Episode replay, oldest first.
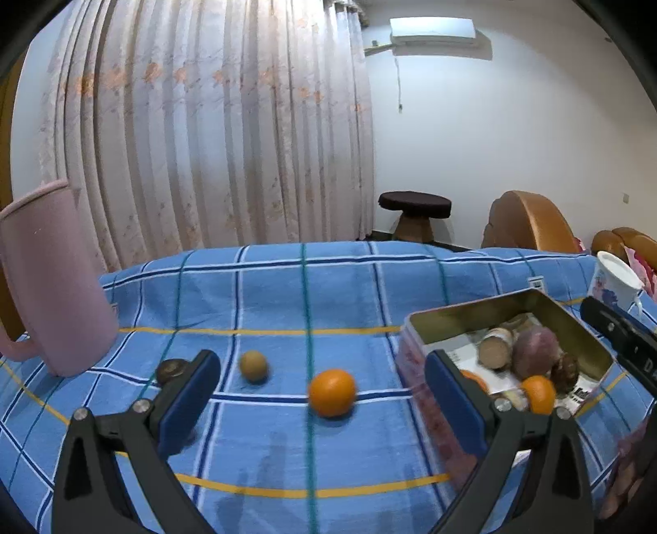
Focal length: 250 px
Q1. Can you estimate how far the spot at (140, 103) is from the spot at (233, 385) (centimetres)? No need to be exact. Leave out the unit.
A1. 102

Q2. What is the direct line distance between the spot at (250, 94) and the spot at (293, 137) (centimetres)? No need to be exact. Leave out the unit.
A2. 38

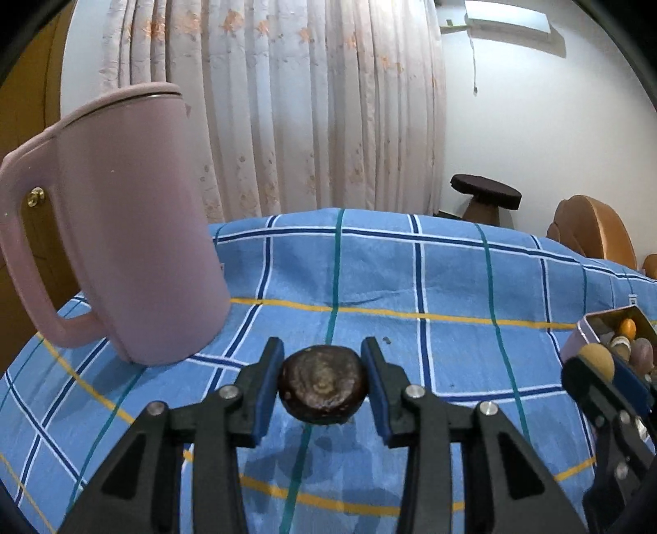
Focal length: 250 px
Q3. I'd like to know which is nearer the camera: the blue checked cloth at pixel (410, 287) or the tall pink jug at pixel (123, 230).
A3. tall pink jug

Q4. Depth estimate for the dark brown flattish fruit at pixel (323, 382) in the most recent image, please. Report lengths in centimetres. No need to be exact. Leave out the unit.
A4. 9

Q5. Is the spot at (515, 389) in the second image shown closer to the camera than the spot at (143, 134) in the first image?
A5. yes

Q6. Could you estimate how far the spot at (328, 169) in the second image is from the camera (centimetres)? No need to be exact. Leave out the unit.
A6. 111

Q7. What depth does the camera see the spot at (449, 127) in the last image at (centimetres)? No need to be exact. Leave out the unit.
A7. 182

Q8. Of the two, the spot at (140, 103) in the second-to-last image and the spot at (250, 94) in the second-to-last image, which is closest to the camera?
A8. spot at (140, 103) in the second-to-last image

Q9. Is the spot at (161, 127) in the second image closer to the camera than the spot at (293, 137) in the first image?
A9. yes

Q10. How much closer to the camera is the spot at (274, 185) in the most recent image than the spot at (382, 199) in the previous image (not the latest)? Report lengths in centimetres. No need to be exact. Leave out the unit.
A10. 93

